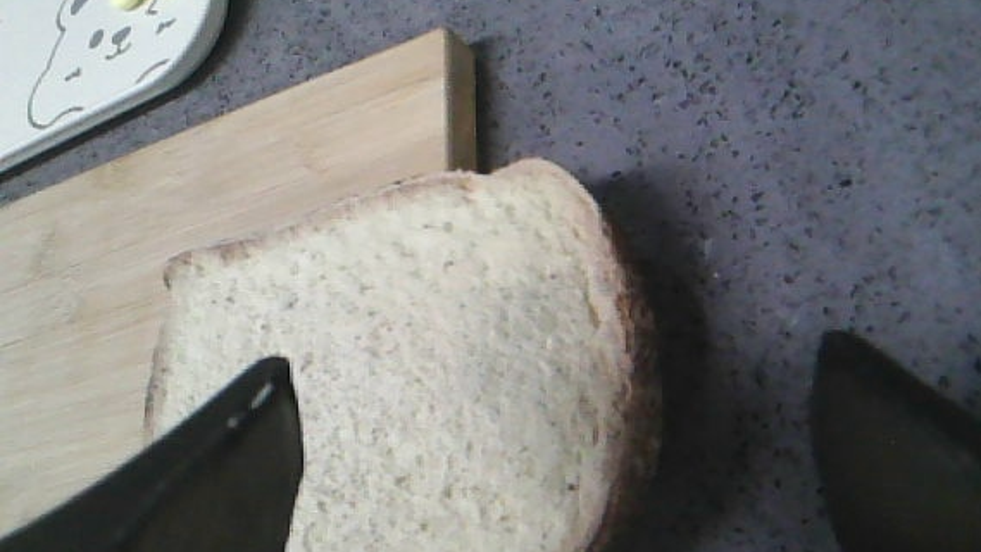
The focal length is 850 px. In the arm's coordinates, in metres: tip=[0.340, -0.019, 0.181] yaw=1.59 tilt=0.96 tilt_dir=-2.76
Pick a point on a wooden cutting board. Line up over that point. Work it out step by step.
Wooden cutting board: pixel (87, 247)
Where the gripper would land: (746, 495)
Gap right in the picture ≈ -0.220 m
Gap up in the picture ≈ 0.100 m
Picture right, in the arm's axes = (cos(yaw), sin(yaw)) = (cos(1.59), sin(1.59)) = (-0.019, 1.000)
Picture up, in the arm's axes = (-sin(yaw), cos(yaw)) = (-1.000, -0.019)
Move = gap right × picture right + gap up × picture up = -0.220 × (-0.019, 1.000) + 0.100 × (-1.000, -0.019) = (-0.096, -0.222) m
Goal = tip + move = (0.340, -0.019) + (-0.096, -0.222) = (0.244, -0.241) m
Length of the move = √((-0.096)² + (-0.222)²) = 0.242 m
Lined up before the move (within 0.02 m)? 0.242 ≥ 0.02, so no
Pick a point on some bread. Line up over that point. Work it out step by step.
Bread: pixel (457, 318)
Where the gripper would land: (746, 495)
Gap right in the picture ≈ -0.052 m
Gap up in the picture ≈ 0.038 m
Picture right, in the arm's axes = (cos(yaw), sin(yaw)) = (cos(1.59), sin(1.59)) = (-0.019, 1.000)
Picture up, in the arm's axes = (-sin(yaw), cos(yaw)) = (-1.000, -0.019)
Move = gap right × picture right + gap up × picture up = -0.052 × (-0.019, 1.000) + 0.038 × (-1.000, -0.019) = (-0.037, -0.053) m
Goal = tip + move = (0.340, -0.019) + (-0.037, -0.053) = (0.303, -0.072) m
Length of the move = √((-0.037)² + (-0.053)²) = 0.065 m
Lined up before the move (within 0.02 m)? 0.065 ≥ 0.02, so no
